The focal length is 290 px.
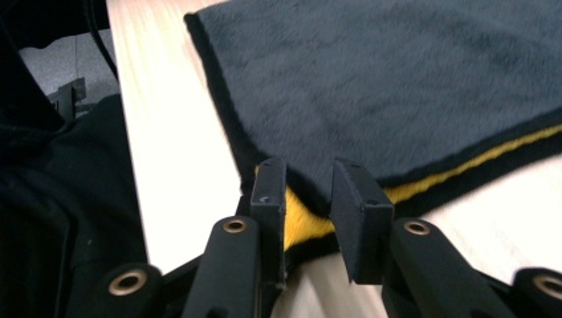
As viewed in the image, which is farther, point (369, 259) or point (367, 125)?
point (367, 125)

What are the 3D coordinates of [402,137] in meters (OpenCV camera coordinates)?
(0.063, -0.011, 0.148)

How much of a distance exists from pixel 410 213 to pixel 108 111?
11.74 inches

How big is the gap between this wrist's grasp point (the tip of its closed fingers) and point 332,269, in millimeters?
45

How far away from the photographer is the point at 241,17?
0.663ft

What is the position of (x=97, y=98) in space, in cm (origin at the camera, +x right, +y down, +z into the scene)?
(-75.5, -24.8, 118.0)

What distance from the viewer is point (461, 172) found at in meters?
0.135

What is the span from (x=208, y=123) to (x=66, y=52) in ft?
5.366

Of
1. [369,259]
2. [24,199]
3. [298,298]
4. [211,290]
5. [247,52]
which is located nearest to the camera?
[211,290]

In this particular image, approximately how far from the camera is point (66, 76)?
4.231ft

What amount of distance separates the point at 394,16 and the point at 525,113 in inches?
3.87

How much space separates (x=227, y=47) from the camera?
193 mm

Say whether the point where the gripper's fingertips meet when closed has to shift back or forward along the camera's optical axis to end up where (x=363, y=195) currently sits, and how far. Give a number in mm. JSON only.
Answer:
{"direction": "back", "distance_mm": 37}

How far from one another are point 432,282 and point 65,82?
1601 millimetres

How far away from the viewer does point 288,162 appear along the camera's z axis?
0.152 meters

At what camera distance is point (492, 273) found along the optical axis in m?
0.114

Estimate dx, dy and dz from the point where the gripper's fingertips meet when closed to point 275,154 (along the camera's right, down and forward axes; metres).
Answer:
(-0.012, -0.009, 0.043)

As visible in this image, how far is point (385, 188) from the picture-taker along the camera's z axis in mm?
135

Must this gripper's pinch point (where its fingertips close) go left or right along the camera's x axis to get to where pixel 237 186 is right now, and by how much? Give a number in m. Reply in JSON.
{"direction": "left", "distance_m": 0.031}

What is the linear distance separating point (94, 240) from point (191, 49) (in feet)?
0.536

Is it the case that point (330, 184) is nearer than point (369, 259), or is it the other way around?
point (369, 259)

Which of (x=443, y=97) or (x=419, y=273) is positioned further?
(x=443, y=97)

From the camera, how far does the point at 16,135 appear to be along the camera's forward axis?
0.266 m

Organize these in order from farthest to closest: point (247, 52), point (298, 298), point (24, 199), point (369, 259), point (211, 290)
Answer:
point (24, 199)
point (247, 52)
point (298, 298)
point (369, 259)
point (211, 290)

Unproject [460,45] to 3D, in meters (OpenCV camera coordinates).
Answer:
(0.107, -0.067, 0.170)

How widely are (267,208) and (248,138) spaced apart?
96 millimetres

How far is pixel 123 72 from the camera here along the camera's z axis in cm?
20.9
